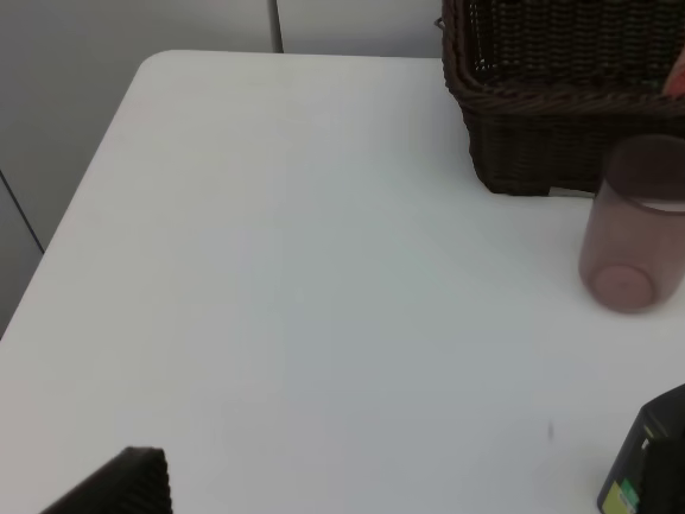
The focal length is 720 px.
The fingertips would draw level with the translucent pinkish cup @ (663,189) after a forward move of 0.290 m.
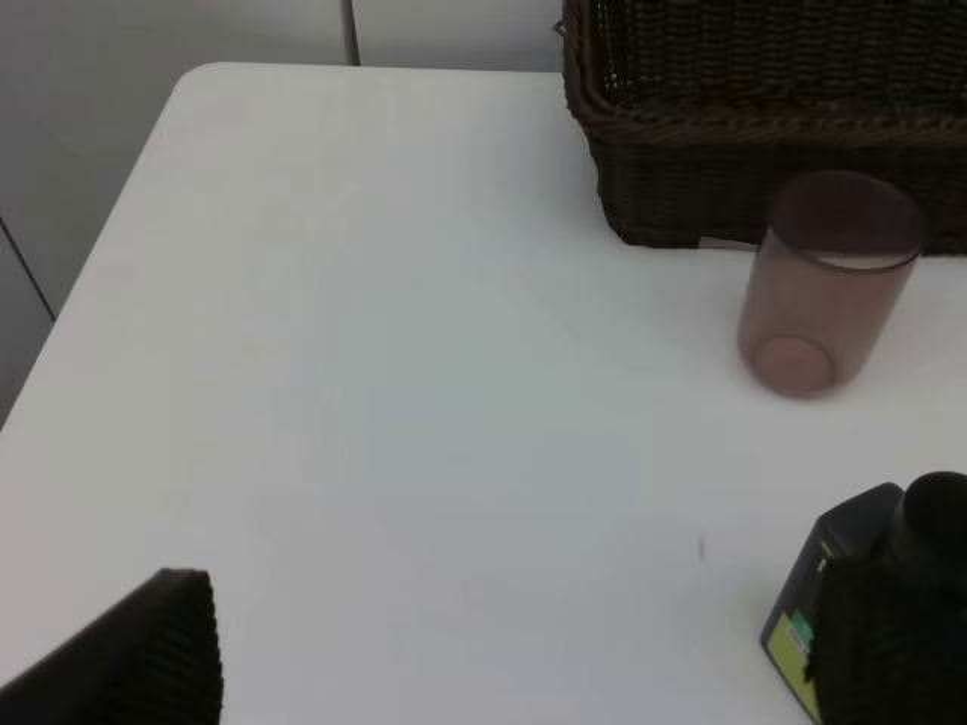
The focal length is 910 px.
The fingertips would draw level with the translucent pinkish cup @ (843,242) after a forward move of 0.289 m.
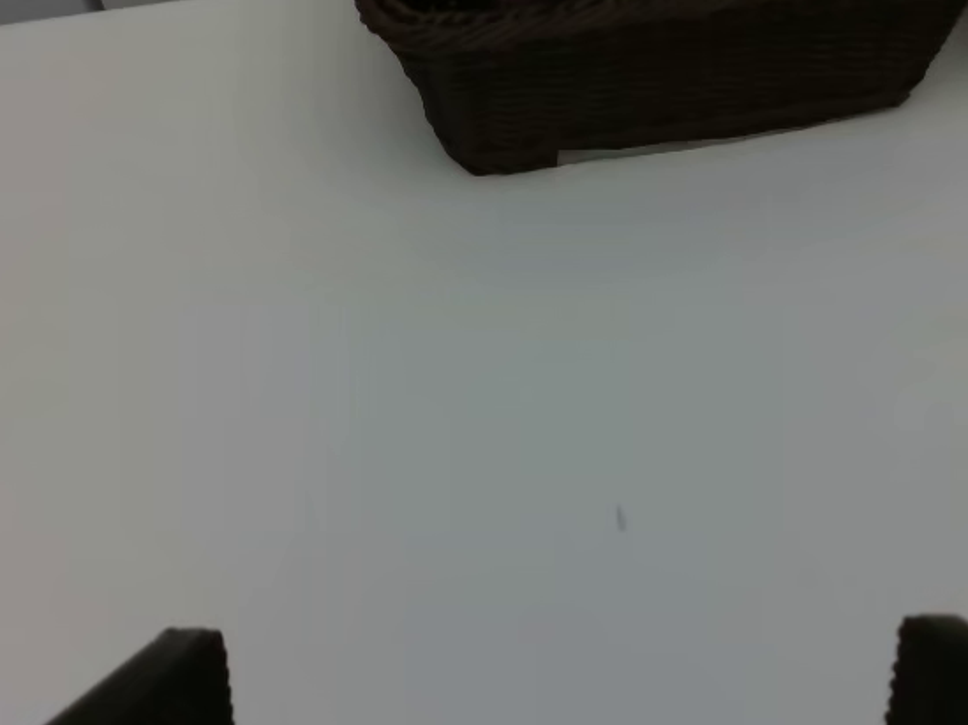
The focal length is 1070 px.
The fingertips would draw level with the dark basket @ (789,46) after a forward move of 0.393 m.
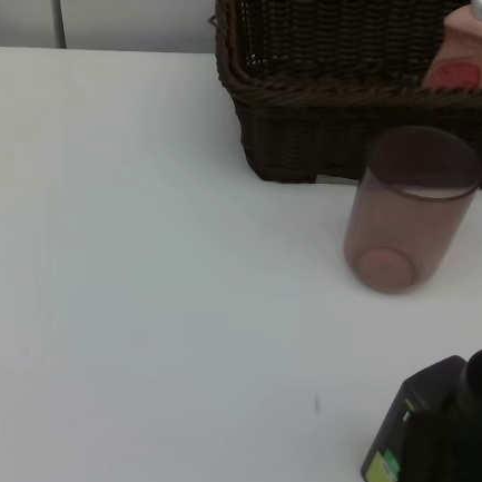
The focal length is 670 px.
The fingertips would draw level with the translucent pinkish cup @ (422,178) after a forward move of 0.288 m.
